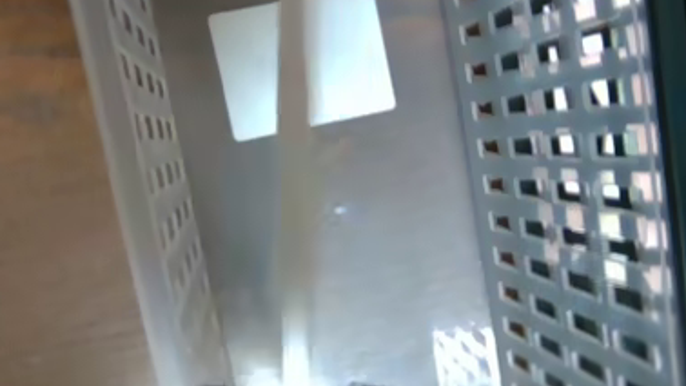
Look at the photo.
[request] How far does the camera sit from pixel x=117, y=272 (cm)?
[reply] 20.4 centimeters
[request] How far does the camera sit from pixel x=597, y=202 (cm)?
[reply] 16.8 centimeters
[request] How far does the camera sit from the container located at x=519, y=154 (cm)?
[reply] 19.8 centimeters
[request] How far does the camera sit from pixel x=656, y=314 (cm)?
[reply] 15.5 centimeters
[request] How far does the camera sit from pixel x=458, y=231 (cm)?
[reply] 23.0 centimeters
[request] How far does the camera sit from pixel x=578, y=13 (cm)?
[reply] 16.1 centimeters
